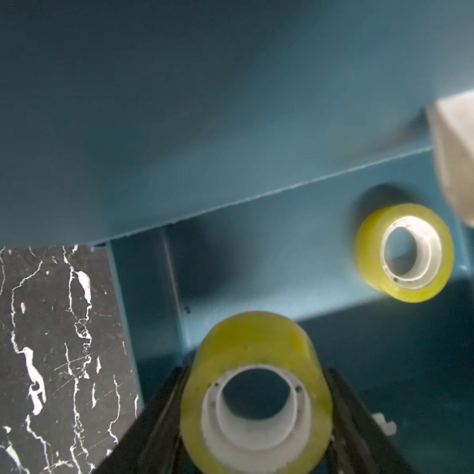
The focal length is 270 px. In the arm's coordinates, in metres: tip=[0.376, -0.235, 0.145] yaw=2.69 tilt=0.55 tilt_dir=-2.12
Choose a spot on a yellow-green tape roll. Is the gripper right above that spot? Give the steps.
Yellow-green tape roll: at (283, 443)
Going straight down, the gripper lands at: (249, 307)
Error right in the image ≈ 0.007 m
Error up in the image ≈ -0.010 m
Image right, in the arm's axes = (cos(yaw), sin(yaw)) = (cos(2.69), sin(2.69)) = (-0.900, 0.436)
Image up, in the arm's axes = (-sin(yaw), cos(yaw)) = (-0.436, -0.900)
Move = error right · image right + error up · image up = 0.007 · (-0.900, 0.436) + (-0.010) · (-0.436, -0.900) = (-0.002, 0.012) m
New position = tip + move = (0.376, -0.235) + (-0.002, 0.012) = (0.374, -0.223) m
Distance to move = √((-0.002)² + 0.012²) = 0.012 m
Lined up (within 0.02 m)? 0.012 < 0.02, so yes
